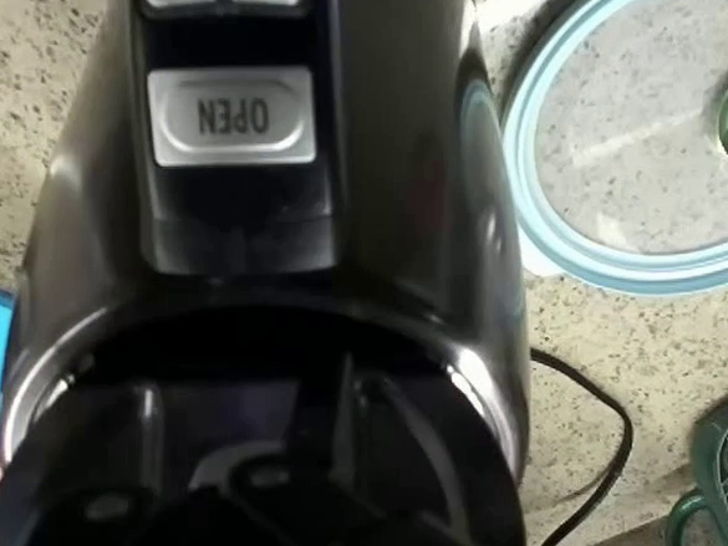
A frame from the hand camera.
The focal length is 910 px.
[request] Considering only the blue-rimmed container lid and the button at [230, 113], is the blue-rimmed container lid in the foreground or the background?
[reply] the background
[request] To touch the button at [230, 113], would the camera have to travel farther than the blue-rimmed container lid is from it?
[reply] no
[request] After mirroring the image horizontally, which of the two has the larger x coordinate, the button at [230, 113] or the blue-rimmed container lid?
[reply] the button
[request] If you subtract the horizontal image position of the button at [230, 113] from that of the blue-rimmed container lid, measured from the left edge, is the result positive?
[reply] yes
